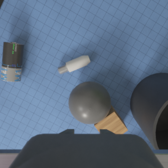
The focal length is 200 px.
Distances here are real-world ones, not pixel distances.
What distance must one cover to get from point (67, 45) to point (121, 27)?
0.080 meters

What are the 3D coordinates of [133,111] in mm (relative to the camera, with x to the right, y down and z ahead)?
(69, 38, 270)

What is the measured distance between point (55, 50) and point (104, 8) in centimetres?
9.0

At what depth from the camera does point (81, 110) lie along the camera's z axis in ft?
0.772

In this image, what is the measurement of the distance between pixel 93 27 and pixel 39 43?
79mm

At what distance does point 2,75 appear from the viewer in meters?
0.260

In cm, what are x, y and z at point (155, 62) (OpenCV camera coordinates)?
(10.2, -3.0, 27.8)

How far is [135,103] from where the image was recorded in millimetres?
257

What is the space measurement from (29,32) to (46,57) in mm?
42

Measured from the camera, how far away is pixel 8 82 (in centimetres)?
28.6

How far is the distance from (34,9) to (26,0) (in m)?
0.015

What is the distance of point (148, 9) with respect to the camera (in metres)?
0.265

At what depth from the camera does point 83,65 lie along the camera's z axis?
267 millimetres

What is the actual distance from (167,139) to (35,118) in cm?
19.0

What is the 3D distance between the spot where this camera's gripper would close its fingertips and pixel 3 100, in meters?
0.172

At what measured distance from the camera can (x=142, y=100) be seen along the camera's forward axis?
0.235 m

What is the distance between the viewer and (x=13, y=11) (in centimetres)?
26.8

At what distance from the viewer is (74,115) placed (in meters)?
0.246

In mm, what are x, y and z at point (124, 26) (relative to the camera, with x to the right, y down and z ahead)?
(56, -80, 269)
